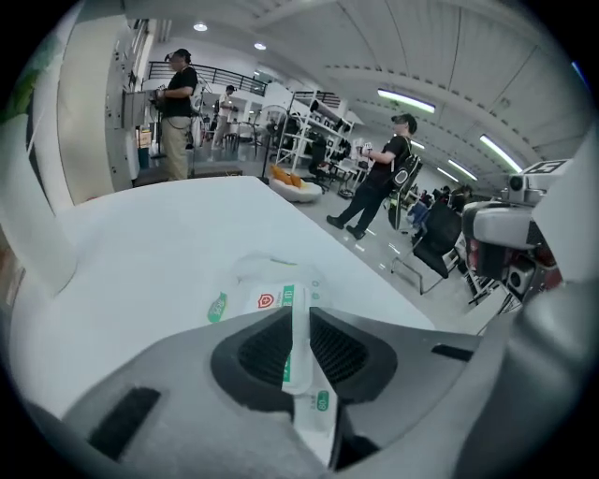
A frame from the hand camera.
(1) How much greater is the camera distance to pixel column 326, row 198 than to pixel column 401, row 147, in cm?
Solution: 179.2
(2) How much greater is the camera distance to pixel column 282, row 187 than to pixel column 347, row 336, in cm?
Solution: 201.6
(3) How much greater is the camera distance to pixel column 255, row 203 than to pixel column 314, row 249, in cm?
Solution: 8.5
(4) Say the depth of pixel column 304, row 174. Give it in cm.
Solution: 335.5
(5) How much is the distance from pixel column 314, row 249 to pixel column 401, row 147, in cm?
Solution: 166.8
